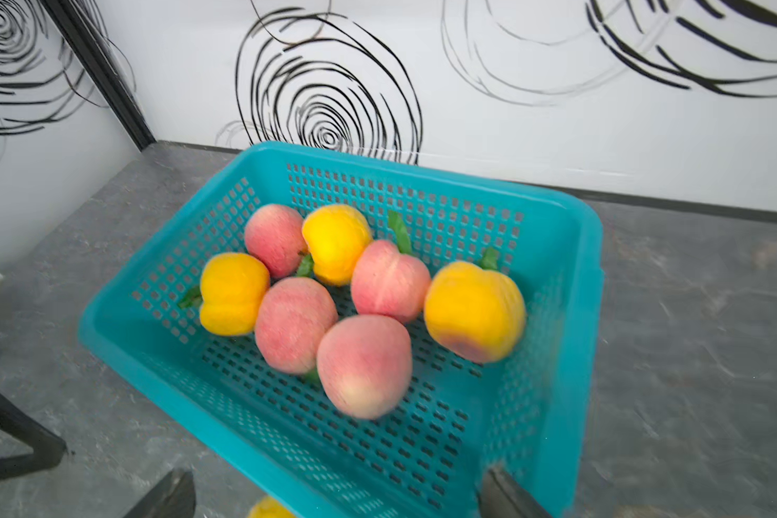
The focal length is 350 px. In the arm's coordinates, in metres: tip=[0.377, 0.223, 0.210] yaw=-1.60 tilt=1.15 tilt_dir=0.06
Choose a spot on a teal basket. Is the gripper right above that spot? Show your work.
Teal basket: pixel (381, 481)
Spot straight below the gripper: (405, 515)
Offset right in the image ≈ -0.017 m
Offset up in the image ≈ 0.020 m
Image right, in the arm's axes = (cos(yaw), sin(yaw)) = (cos(-1.60), sin(-1.60)) = (-0.029, -1.000)
Image up, in the arm's axes = (-sin(yaw), cos(yaw)) = (1.000, -0.029)
Move = offset right · image right + offset up · image up = -0.017 · (-0.029, -1.000) + 0.020 · (1.000, -0.029) = (0.020, 0.016) m
Target = tip + move = (0.377, 0.223) + (0.020, 0.016) = (0.397, 0.239) m
Length of the move = √(0.020² + 0.016²) = 0.026 m
Lined up (within 0.02 m)? 0.026 ≥ 0.02, so no
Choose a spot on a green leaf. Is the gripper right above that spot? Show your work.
Green leaf: pixel (395, 218)
Spot straight below the gripper: (405, 515)
Offset right in the image ≈ 0.017 m (measured in the arm's xy plane; from this camera angle, the point appears left of the landing spot)
Offset up in the image ≈ 0.193 m
Image right, in the arm's axes = (cos(yaw), sin(yaw)) = (cos(-1.60), sin(-1.60)) = (-0.029, -1.000)
Image up, in the arm's axes = (-sin(yaw), cos(yaw)) = (1.000, -0.029)
Move = offset right · image right + offset up · image up = 0.017 · (-0.029, -1.000) + 0.193 · (1.000, -0.029) = (0.193, -0.023) m
Target = tip + move = (0.377, 0.223) + (0.193, -0.023) = (0.570, 0.200) m
Length of the move = √(0.193² + (-0.023)²) = 0.194 m
Lined up (within 0.02 m)? 0.194 ≥ 0.02, so no
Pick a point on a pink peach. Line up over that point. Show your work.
Pink peach: pixel (276, 242)
Spot straight below the gripper: (405, 515)
Offset right in the image ≈ -0.105 m
Offset up in the image ≈ 0.211 m
Image right, in the arm's axes = (cos(yaw), sin(yaw)) = (cos(-1.60), sin(-1.60)) = (-0.029, -1.000)
Image up, in the arm's axes = (-sin(yaw), cos(yaw)) = (1.000, -0.029)
Move = offset right · image right + offset up · image up = -0.105 · (-0.029, -1.000) + 0.211 · (1.000, -0.029) = (0.214, 0.099) m
Target = tip + move = (0.377, 0.223) + (0.214, 0.099) = (0.591, 0.322) m
Length of the move = √(0.214² + 0.099²) = 0.236 m
Lined up before moving (within 0.02 m)? 0.236 ≥ 0.02, so no
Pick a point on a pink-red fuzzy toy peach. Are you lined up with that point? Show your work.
Pink-red fuzzy toy peach: pixel (363, 356)
Spot straight below the gripper: (405, 515)
Offset right in the image ≈ -0.016 m
Offset up in the image ≈ 0.084 m
Image right, in the arm's axes = (cos(yaw), sin(yaw)) = (cos(-1.60), sin(-1.60)) = (-0.029, -1.000)
Image up, in the arm's axes = (-sin(yaw), cos(yaw)) = (1.000, -0.029)
Move = offset right · image right + offset up · image up = -0.016 · (-0.029, -1.000) + 0.084 · (1.000, -0.029) = (0.084, 0.014) m
Target = tip + move = (0.377, 0.223) + (0.084, 0.014) = (0.461, 0.237) m
Length of the move = √(0.084² + 0.014²) = 0.085 m
Lined up (within 0.02 m)? 0.085 ≥ 0.02, so no
